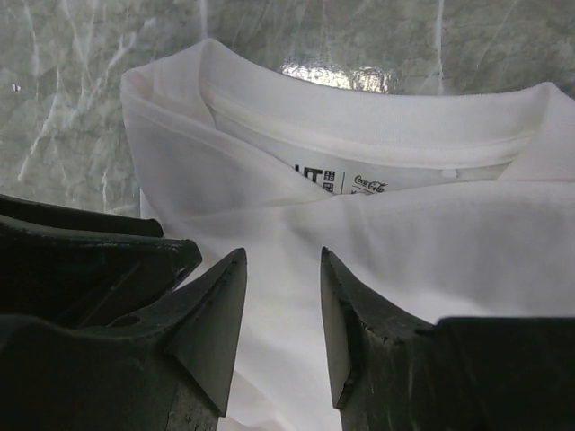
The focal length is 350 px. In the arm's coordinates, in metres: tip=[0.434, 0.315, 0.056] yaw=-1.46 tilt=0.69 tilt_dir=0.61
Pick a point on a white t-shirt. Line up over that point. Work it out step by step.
White t-shirt: at (442, 197)
Spot straight below the gripper: (311, 231)
Gap right in the image ~ 0.061 m
Gap up in the image ~ 0.022 m
Image right, in the arm's axes = (cos(yaw), sin(yaw)) = (cos(-1.46), sin(-1.46)) = (0.111, -0.994)
Image up, in the arm's axes = (-sin(yaw), cos(yaw)) = (0.994, 0.111)
Move = gap right * image right + gap up * image up = 0.061 * (0.111, -0.994) + 0.022 * (0.994, 0.111) = (0.029, -0.058) m
New position = tip + move = (0.434, 0.315) + (0.029, -0.058) = (0.463, 0.257) m
Length of the move = sqrt(0.029**2 + (-0.058)**2) = 0.065 m
Lined up to begin with (within 0.02 m)? 0.065 >= 0.02, so no
